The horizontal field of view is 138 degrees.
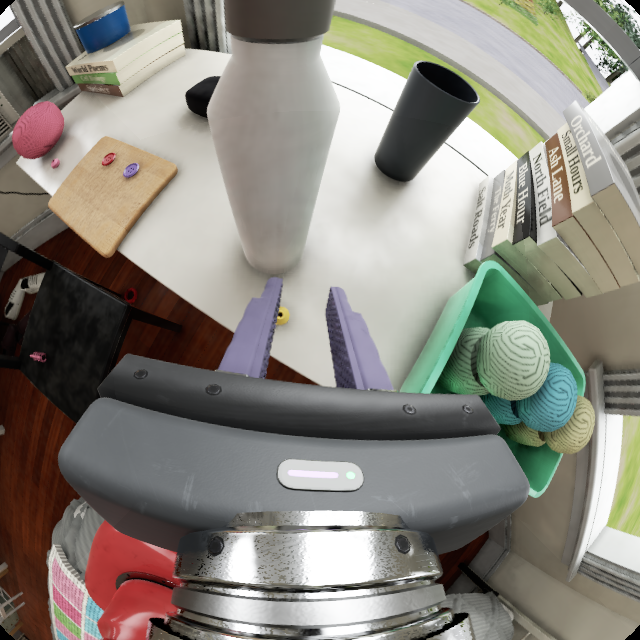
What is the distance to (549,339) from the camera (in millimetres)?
265

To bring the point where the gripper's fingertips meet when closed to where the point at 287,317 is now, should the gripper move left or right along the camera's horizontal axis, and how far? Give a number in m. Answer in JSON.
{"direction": "left", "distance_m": 0.022}

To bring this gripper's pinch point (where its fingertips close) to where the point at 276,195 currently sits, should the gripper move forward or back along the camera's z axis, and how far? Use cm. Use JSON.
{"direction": "back", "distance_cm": 6.0}

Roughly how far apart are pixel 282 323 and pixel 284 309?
0.049ft

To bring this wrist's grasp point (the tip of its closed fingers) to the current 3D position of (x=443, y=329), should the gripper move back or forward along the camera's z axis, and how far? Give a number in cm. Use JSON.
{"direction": "forward", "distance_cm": 6.8}

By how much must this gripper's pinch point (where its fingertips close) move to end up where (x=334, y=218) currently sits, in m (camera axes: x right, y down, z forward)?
(0.030, -0.110, 0.112)

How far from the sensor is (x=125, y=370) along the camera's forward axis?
65mm

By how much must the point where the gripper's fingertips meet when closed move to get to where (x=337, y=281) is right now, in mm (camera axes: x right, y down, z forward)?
(32, -26, 100)

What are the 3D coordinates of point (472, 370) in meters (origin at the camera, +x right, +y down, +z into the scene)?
(0.156, 0.052, 0.238)

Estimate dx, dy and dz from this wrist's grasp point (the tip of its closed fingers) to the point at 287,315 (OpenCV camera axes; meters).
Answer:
(-0.022, 0.014, 0.072)

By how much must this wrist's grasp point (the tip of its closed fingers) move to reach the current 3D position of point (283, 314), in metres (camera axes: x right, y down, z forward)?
(-0.026, 0.013, 0.069)

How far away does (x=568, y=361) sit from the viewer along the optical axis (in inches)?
10.34

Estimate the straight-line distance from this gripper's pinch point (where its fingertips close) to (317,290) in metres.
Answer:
0.097

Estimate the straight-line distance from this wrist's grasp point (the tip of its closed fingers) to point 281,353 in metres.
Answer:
0.101

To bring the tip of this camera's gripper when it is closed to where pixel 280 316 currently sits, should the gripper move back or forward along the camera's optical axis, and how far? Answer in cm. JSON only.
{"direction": "forward", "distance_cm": 7.7}

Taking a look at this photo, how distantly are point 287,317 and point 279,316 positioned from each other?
0.010 m

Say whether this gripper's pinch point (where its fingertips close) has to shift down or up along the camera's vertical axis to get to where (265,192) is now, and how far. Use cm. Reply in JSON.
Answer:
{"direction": "up", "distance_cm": 5.7}

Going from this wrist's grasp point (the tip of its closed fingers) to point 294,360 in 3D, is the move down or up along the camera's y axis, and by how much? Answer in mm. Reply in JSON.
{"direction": "down", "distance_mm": 63}

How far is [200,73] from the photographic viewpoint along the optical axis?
13.19 inches
